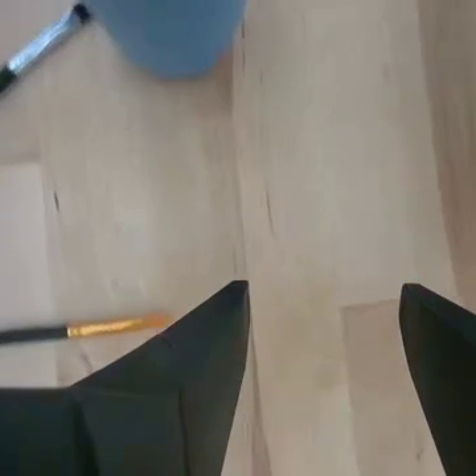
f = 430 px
Viewed from the camera, which direction does the blue cup seen at (175,33) move if it trades places with the thin black paintbrush seen at (74,19): right or left?
Left.

If the thin black paintbrush seen at (74,19) must end up exactly halfway across the photo, which way does it travel, right or left?
Right.

